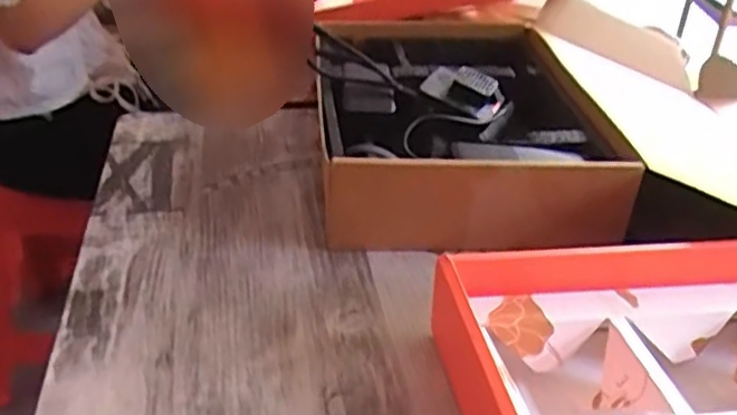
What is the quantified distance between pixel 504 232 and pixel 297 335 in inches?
7.97

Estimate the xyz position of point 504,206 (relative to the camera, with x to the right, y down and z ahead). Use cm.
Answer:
(11.2, 0.0, 59.7)

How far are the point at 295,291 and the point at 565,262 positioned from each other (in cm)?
20.4

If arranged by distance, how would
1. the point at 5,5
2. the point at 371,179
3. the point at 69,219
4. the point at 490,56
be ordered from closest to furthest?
the point at 371,179
the point at 490,56
the point at 5,5
the point at 69,219

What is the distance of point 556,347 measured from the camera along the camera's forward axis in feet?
1.574

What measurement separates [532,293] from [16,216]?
3.542ft

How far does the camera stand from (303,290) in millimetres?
563

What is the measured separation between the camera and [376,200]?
58.0 cm

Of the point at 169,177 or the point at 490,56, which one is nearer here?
the point at 169,177

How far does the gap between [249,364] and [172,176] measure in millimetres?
293

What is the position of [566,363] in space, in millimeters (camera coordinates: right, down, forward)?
(132, 104, 480)

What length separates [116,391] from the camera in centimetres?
46.3

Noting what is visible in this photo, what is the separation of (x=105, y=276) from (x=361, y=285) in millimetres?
200

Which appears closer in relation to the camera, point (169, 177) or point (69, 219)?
point (169, 177)

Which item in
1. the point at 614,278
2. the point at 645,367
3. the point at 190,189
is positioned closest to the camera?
the point at 645,367

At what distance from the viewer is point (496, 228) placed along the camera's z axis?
0.606m

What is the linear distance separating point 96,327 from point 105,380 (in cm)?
5.5

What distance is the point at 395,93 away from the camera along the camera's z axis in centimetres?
76.2

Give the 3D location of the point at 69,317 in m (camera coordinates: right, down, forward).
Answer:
(-0.214, 0.079, 0.518)

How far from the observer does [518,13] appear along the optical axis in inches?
41.63

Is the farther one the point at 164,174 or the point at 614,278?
the point at 164,174

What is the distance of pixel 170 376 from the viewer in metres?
0.473

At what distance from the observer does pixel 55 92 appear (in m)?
1.217
